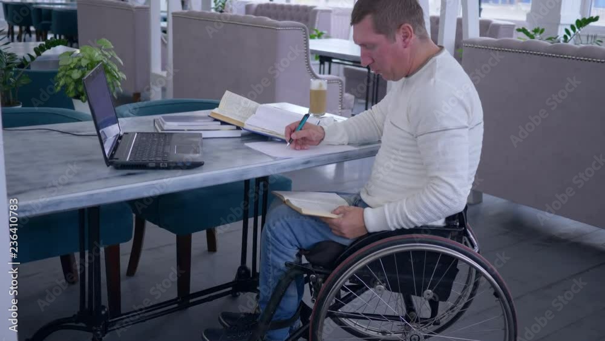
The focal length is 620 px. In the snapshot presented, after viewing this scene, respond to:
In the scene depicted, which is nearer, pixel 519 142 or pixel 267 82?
pixel 519 142

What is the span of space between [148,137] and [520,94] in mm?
2049

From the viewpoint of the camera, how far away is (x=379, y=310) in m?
2.09

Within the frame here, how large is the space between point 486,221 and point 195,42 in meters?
2.50

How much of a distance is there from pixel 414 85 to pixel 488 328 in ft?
3.46

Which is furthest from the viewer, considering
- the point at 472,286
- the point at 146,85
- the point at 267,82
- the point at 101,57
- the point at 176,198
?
the point at 146,85

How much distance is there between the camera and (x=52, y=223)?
167cm

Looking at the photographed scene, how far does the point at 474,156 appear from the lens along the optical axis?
1.51 m

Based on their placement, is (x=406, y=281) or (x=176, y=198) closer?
(x=406, y=281)

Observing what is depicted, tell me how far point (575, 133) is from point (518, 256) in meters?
0.64

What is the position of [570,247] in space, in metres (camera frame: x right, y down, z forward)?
(1.25, 0.36, 2.89)

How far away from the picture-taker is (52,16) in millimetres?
8883

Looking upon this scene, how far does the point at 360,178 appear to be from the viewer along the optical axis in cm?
382

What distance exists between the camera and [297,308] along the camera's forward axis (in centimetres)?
161

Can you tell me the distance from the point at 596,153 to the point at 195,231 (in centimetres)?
188

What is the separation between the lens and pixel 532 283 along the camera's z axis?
2477mm

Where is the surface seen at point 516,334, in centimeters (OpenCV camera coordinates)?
(51, 39, 146)

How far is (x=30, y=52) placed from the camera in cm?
392

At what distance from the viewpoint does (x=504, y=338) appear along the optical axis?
4.81 feet

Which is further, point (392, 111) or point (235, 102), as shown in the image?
point (235, 102)

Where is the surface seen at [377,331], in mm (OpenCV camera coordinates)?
(198, 424, 1641)

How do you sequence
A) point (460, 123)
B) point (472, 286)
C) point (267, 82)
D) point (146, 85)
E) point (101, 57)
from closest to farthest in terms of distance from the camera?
point (460, 123)
point (472, 286)
point (101, 57)
point (267, 82)
point (146, 85)

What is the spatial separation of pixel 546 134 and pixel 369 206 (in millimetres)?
1716
